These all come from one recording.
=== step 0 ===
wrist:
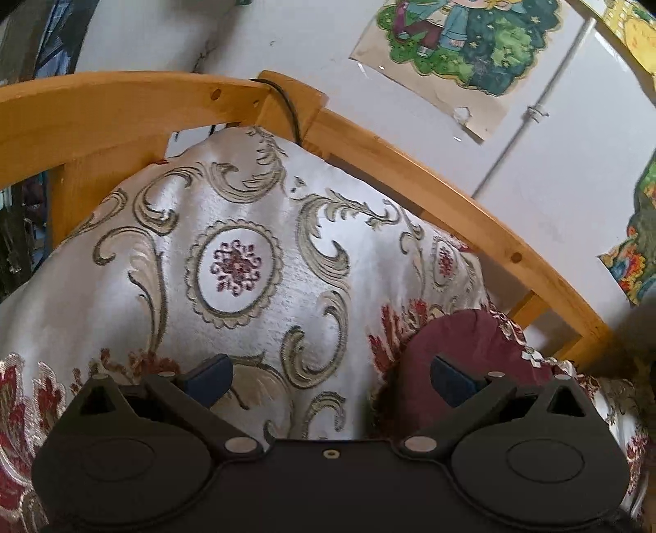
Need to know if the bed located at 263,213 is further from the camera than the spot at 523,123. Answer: No.
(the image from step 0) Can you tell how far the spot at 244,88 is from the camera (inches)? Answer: 11.5 inches.
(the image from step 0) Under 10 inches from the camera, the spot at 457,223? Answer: No.
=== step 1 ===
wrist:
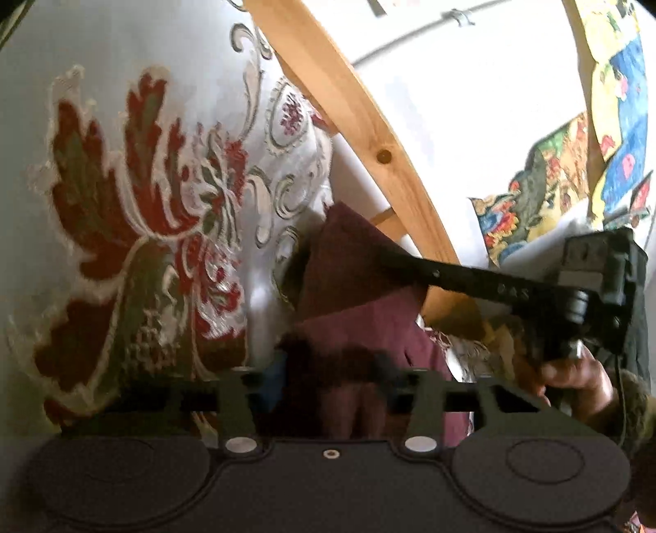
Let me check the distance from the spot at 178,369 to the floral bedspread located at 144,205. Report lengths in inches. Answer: 2.6 inches.
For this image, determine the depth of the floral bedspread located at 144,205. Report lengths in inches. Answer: 3.1 inches.
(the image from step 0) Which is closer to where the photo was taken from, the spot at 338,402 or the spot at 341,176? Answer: The spot at 338,402.
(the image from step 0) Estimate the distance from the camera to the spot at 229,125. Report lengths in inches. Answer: 12.6 inches.
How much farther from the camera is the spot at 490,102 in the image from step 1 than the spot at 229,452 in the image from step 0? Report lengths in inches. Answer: 12.7 inches.
